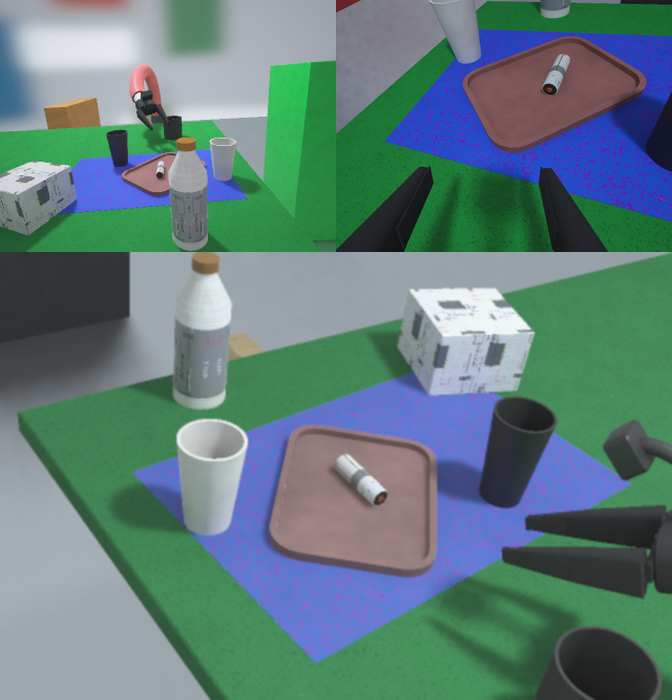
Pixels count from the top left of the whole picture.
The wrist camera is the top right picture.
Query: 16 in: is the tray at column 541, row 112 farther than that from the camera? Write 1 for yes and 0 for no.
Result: 0
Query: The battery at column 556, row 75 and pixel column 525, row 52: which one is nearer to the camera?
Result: Closer: the battery at column 556, row 75
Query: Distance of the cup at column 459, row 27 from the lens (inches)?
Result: Roughly 12.0 in from the viewpoint.
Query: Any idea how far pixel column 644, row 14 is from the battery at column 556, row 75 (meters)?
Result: My estimate is 0.278 m.
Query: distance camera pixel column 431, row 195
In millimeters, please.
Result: About 208 mm from the camera.
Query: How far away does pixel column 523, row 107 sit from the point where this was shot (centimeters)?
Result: Pixel column 523, row 107 sits about 26.7 cm away.
